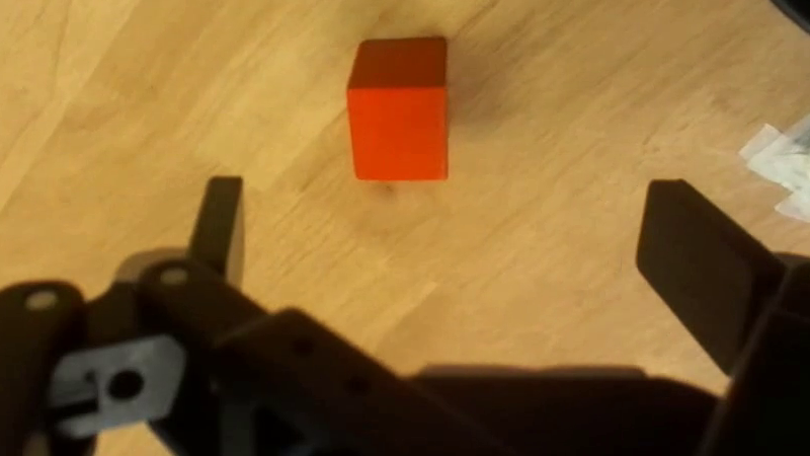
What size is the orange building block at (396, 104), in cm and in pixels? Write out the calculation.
Real size ≈ 4.4 cm
Edge pixels: (396, 40), (398, 181)
Size in pixels = √((398 - 396)² + (181 - 40)²) = 141 px
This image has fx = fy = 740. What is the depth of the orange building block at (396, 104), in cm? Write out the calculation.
Distance = focal length × real size / size in pixels = 740 × 4.4 / 141 = 23.1 cm
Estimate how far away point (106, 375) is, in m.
0.111
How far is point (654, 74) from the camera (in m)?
0.227
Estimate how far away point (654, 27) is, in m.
0.219
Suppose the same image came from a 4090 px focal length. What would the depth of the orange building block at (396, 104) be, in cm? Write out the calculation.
Distance = focal length × real size / size in pixels = 4090 × 4.4 / 141 = 127.6 cm
